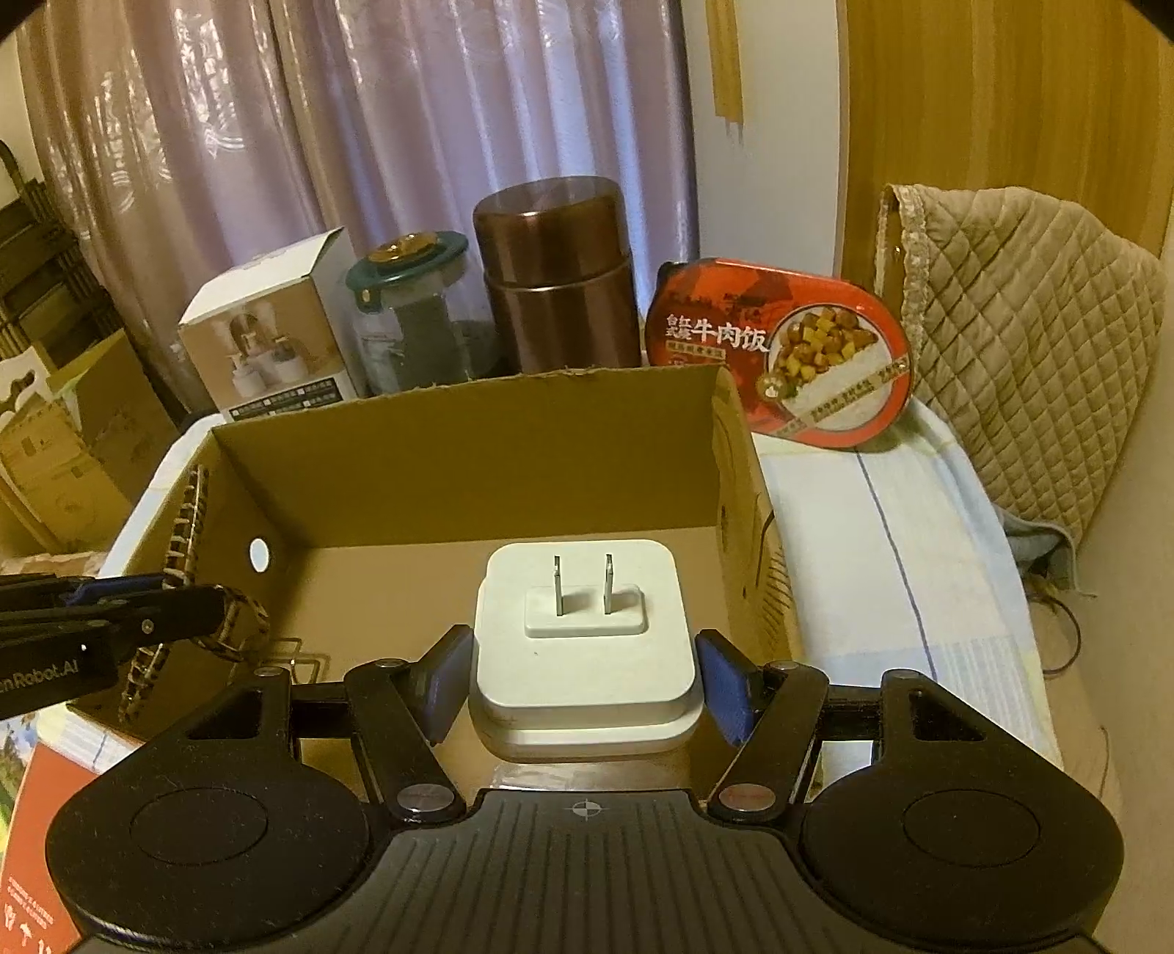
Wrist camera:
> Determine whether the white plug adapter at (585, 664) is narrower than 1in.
No
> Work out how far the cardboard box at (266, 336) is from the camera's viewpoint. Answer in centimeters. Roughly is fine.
35cm
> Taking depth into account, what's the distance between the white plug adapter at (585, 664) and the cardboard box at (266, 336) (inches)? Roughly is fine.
15in
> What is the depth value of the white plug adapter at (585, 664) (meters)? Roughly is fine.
0.12m
